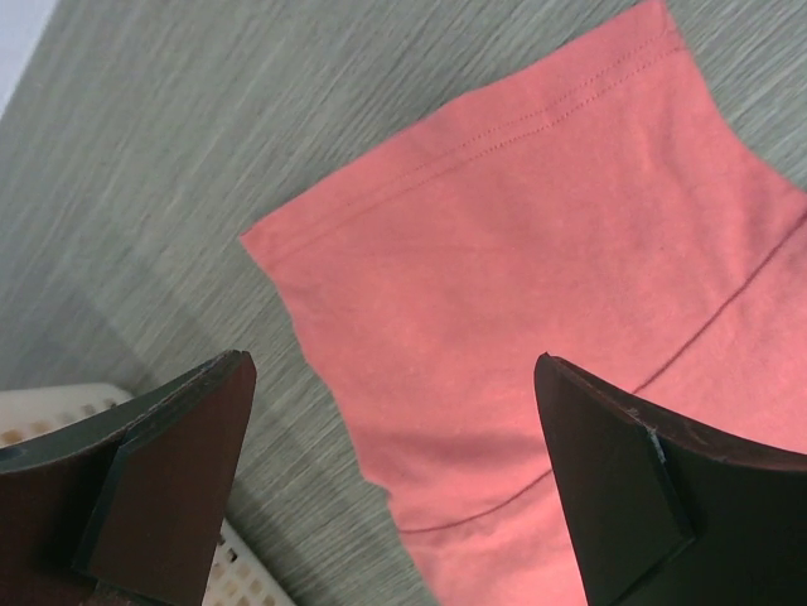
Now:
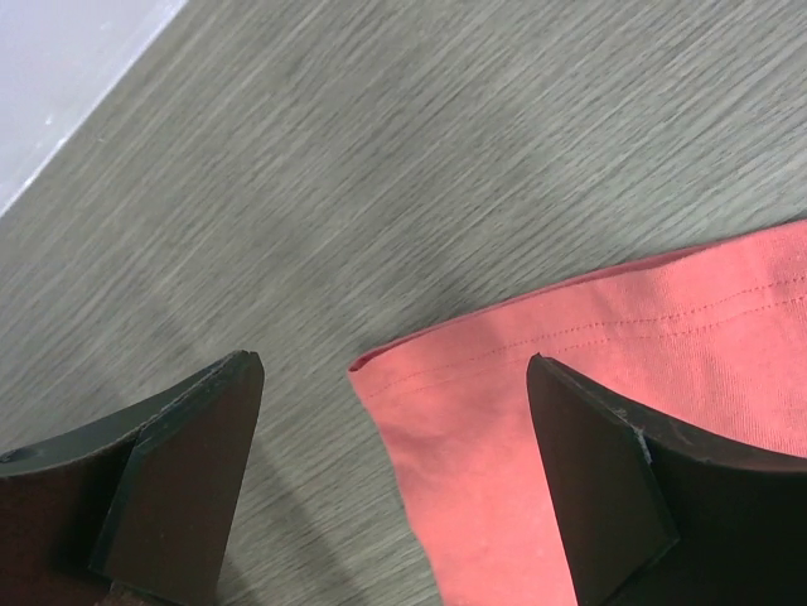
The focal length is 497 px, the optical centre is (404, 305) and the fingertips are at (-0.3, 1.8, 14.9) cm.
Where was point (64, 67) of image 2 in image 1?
out of view
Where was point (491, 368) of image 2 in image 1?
[349, 219]
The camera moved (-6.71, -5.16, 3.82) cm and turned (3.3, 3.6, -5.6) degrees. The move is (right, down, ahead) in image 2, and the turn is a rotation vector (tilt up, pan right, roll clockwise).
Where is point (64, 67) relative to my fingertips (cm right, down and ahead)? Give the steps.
In image 1: out of view, so can't triangulate
Depth by eye ≈ 19.7 cm
Right of the camera ≈ -13.7 cm
Down from the camera ≈ -9.6 cm
Offset = (right, down, depth) − fingertips = (-13.7, -9.6, 19.7) − (-0.3, 1.8, 14.9) = (-13.4, -11.4, 4.8) cm
Between the fingers? no
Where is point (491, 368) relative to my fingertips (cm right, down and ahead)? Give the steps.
In image 1: (349, 219)
Lens distortion: small
Corrected for the turn = (349, 219) rotated by (-3.3, -3.6, 5.6) degrees = (325, 241)
Parallax in x = 325 − 491 = -166 px
Pixels from centre = 325 − 404 = -79 px
Depth = (focal length × move right − pixels from centre × move ahead) / parallax = (497 × (-6.71) − (-79) × 3.82) / (-166) = (-3334.87 − (-301.78)) / (-166) = -3033.09 / (-166) = 18.3 cm
Right of the camera = (x − centre x) × depth / focal length = (491 − 404) × 18.3 / 497 = 3.2 cm
Down from the camera = (y − centre y) × depth / focal length = (368 − 305) × 18.3 / 497 = 2.3 cm
Offset = (right, down, depth) − fingertips = (3.2, 2.3, 18.3) − (-0.3, 1.8, 14.9) = (3.5, 0.5, 3.4) cm
Between the fingers? no
